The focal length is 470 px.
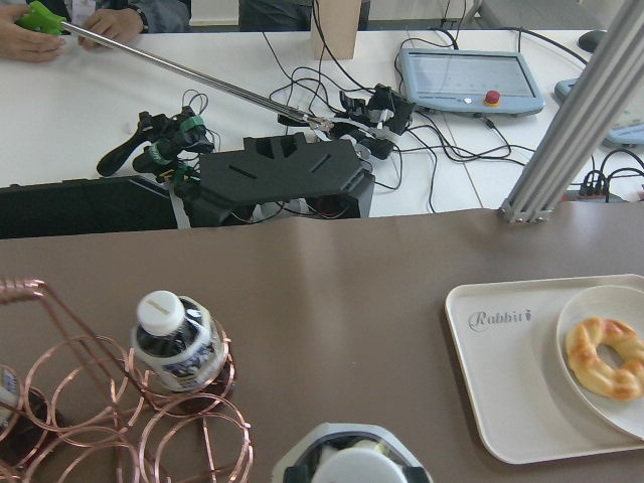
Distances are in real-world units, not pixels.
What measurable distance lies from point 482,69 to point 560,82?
19.5 cm

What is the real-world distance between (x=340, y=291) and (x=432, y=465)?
0.750 ft

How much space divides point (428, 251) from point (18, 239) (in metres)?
0.559

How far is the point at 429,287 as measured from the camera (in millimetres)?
626

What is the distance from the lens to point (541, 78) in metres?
1.131

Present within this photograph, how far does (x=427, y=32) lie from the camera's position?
119.4cm

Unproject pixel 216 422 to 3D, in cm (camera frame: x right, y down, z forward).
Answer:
(-11.4, 19.2, 50.6)

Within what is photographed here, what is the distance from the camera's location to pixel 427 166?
0.918 meters

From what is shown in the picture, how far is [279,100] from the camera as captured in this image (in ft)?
3.238

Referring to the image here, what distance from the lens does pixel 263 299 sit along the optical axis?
0.599 m

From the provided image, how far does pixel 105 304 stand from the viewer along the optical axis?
1.903 ft

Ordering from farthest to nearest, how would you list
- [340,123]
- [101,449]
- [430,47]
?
1. [430,47]
2. [340,123]
3. [101,449]

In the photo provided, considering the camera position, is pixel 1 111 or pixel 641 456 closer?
pixel 641 456

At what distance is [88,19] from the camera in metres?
1.019

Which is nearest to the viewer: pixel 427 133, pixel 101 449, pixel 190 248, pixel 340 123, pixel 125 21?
pixel 101 449

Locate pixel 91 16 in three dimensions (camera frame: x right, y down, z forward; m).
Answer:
(-0.512, -0.504, 1.032)

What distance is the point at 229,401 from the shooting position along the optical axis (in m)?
0.519

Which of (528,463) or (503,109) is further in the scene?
(503,109)

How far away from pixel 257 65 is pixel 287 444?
837 millimetres

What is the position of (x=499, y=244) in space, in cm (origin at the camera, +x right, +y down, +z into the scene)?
(25.6, 0.0, 67.7)

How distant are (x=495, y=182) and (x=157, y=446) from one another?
0.735m

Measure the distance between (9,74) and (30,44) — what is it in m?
0.083

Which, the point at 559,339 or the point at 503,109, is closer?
the point at 559,339
